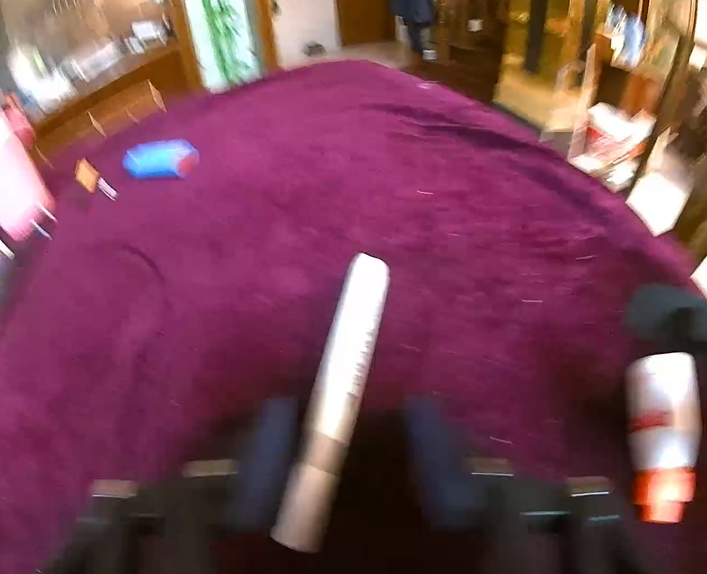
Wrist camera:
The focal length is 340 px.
Prompt: Depth check: which is nearer the camera, the surface at x=364, y=54 or the surface at x=134, y=324?
A) the surface at x=134, y=324
B) the surface at x=364, y=54
Response: A

Prompt: Given the surface at x=119, y=146 and the surface at x=345, y=328, return the one farther from the camera.
A) the surface at x=119, y=146
B) the surface at x=345, y=328
Response: A

Prompt: how much further is the surface at x=563, y=212 than the surface at x=339, y=287 from the cam
A) 5.2cm
B) 2.4cm
C) 11.4cm
Response: B

Prompt: Is the surface at x=391, y=41 less than 920cm away from where the picture was taken?
A) No
B) Yes
Response: B

